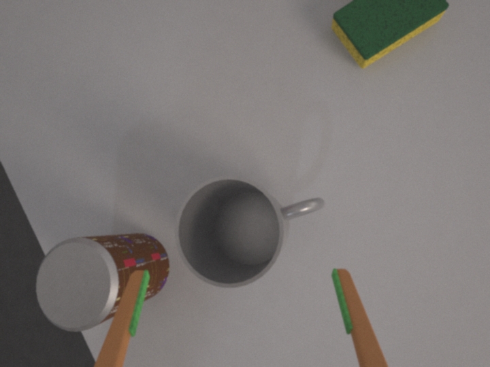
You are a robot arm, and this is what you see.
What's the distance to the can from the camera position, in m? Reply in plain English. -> Maybe 0.253 metres.
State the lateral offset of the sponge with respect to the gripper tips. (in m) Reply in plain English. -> Just about 0.145 metres right.
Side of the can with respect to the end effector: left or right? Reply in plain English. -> Left, as far as I can tell.
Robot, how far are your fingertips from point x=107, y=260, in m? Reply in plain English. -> About 0.174 metres straight-line.
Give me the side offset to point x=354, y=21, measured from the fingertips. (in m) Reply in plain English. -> Should be 0.117 metres right.
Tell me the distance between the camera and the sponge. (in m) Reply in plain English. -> The depth is 0.324 metres.
